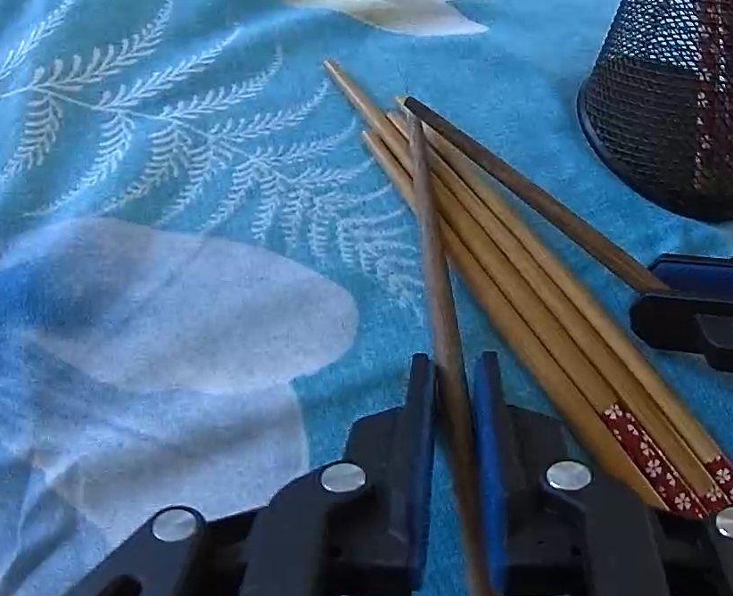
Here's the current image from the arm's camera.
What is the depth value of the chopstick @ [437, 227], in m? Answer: About 0.146 m.
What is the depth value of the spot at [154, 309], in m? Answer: About 0.135 m.
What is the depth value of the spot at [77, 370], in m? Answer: About 0.126 m.
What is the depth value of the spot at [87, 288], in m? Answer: About 0.136 m.
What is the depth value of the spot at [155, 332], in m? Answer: About 0.132 m.
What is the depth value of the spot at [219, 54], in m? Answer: About 0.178 m.
